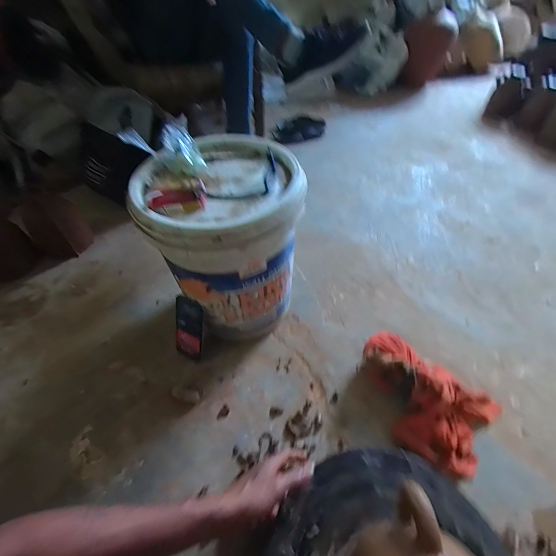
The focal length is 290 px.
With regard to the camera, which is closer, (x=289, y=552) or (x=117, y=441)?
(x=289, y=552)

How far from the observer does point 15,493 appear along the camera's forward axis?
1.774ft

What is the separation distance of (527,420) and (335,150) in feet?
3.800

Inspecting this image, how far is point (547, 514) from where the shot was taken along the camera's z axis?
0.480 m

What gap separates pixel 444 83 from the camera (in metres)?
1.798

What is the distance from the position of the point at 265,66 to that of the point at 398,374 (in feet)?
4.050

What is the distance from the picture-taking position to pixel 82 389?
64.5cm

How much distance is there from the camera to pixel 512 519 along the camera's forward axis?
18.96 inches

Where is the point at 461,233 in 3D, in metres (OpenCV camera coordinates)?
(0.597, -0.145, 0.940)

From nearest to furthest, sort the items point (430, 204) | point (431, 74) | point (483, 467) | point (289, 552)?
point (289, 552) → point (483, 467) → point (430, 204) → point (431, 74)

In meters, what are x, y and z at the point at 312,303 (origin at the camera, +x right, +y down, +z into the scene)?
(0.094, 0.070, 0.787)

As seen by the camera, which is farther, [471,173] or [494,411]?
[471,173]

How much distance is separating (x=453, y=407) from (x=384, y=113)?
1540 millimetres

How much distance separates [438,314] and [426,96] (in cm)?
160.0

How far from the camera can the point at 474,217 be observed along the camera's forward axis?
0.982 meters

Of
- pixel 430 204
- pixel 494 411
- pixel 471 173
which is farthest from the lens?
pixel 471 173

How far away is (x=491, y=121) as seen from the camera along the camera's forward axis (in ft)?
4.815

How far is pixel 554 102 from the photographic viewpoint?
1.273 metres

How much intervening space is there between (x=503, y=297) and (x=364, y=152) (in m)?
0.835

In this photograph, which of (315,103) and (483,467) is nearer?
(483,467)

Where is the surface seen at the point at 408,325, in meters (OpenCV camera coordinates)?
(0.328, 0.118, 0.724)

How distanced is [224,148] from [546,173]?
1.297 meters

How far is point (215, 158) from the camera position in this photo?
590 millimetres
